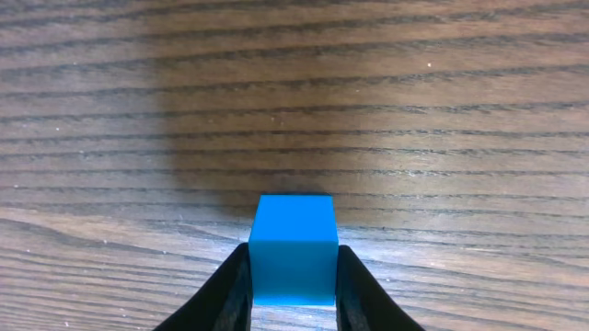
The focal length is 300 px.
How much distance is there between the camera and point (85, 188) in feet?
0.370

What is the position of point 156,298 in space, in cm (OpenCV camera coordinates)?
(-6.1, 5.8, 13.4)

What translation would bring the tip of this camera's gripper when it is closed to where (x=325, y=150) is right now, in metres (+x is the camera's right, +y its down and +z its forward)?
(0.011, -0.037, 0.004)

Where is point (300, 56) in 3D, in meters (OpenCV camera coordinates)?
(0.002, -0.034, 0.092)

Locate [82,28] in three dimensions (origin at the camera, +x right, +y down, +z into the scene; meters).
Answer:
(-0.065, -0.044, 0.093)

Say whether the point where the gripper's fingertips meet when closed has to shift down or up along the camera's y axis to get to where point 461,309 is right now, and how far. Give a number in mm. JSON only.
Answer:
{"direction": "down", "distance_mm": 30}

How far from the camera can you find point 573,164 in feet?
0.328

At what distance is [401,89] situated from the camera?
0.311 ft

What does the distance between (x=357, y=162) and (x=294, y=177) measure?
2.2cm

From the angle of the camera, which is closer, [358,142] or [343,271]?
[343,271]

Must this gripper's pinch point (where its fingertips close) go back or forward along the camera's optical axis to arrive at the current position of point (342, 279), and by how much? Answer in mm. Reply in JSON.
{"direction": "back", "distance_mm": 20}

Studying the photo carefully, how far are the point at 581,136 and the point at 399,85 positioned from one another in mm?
62

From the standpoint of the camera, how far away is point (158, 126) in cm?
10.3

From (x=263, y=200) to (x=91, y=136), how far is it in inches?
2.56

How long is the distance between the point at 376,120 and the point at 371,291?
0.180ft

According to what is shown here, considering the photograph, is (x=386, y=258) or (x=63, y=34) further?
(x=386, y=258)

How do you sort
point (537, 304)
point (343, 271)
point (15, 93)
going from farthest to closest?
1. point (537, 304)
2. point (15, 93)
3. point (343, 271)

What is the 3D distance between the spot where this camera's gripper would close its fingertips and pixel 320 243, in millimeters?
19

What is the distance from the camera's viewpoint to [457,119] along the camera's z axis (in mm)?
97

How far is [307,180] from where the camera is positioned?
107mm

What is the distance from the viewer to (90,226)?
0.393 feet

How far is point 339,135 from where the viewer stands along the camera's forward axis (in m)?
0.101

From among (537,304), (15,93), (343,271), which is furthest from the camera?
(537,304)

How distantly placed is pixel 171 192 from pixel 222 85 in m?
0.045

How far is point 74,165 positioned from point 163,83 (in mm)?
48

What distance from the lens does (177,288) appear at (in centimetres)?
13.1
